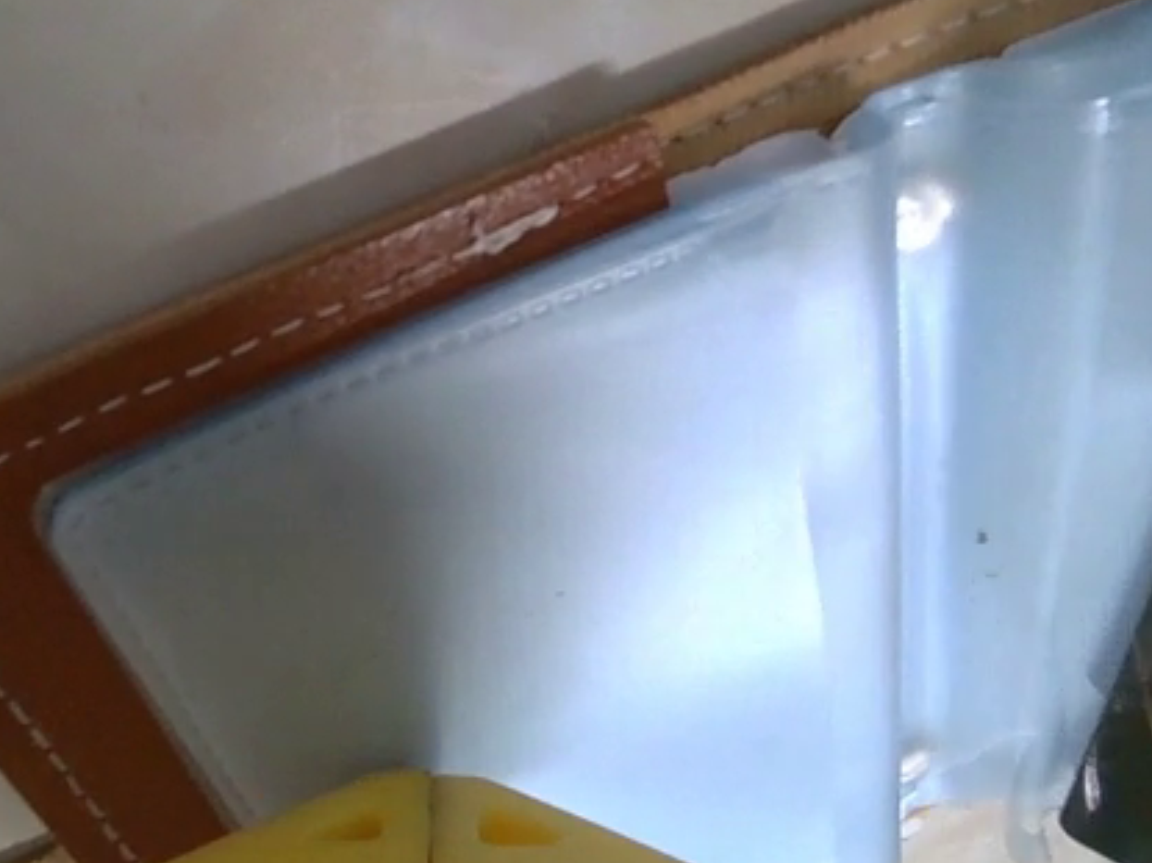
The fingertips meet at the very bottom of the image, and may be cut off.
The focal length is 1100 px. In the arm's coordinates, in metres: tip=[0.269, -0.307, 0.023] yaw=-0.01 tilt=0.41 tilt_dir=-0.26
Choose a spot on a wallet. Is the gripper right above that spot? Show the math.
Wallet: pixel (703, 478)
Spot straight below the gripper: (396, 758)
Gap right in the picture ≈ 0.024 m
Gap up in the picture ≈ 0.030 m
Picture right, in the arm's axes = (cos(yaw), sin(yaw)) = (cos(-0.01), sin(-0.01)) = (1.000, -0.010)
Picture up, in the arm's axes = (-sin(yaw), cos(yaw)) = (0.010, 1.000)
Move = gap right × picture right + gap up × picture up = 0.024 × (1.000, -0.010) + 0.030 × (0.010, 1.000) = (0.024, 0.030) m
Target = tip + move = (0.269, -0.307) + (0.024, 0.030) = (0.293, -0.277) m
Length of the move = √(0.024² + 0.030²) = 0.038 m
Lined up (within 0.02 m)? 0.038 ≥ 0.02, so no
